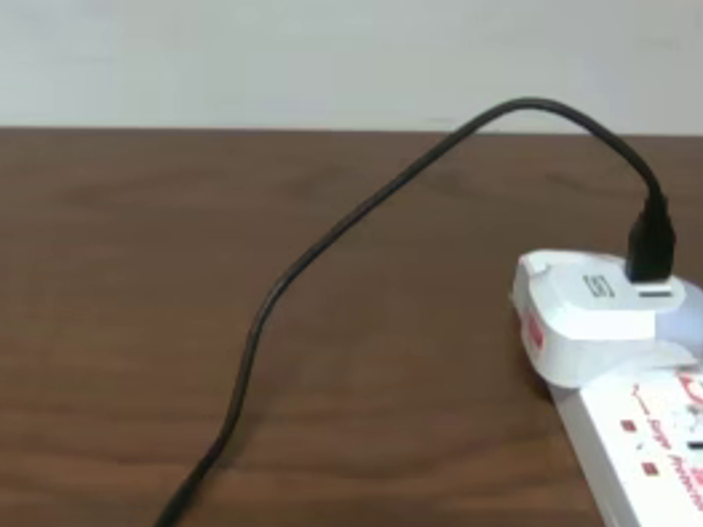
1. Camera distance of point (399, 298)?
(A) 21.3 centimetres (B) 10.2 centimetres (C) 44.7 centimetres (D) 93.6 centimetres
C
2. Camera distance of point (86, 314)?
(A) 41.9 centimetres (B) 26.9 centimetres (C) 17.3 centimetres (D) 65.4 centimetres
A
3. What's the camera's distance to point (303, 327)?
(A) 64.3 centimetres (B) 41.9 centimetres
B
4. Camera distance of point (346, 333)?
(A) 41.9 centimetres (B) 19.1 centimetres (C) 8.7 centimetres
A
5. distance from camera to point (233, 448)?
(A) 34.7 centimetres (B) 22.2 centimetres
A
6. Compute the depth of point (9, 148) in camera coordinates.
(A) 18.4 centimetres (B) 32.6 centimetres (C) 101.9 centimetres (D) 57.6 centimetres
D
